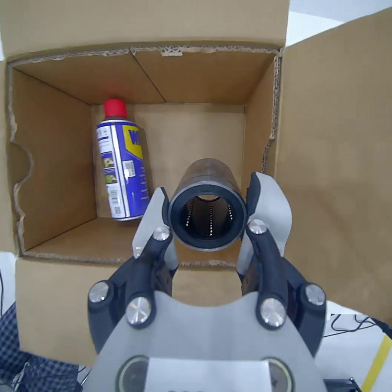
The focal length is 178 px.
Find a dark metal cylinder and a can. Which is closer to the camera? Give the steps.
Dark metal cylinder: at (205, 171), depth: about 12.1 cm
Can: at (122, 167), depth: about 27.2 cm
Compare the depths: 12.1 < 27.2
Closer to the camera: dark metal cylinder
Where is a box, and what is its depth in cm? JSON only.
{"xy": [334, 147], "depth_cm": 13.9}
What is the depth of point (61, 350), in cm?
19.2
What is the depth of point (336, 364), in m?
1.054
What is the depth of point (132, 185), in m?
0.280
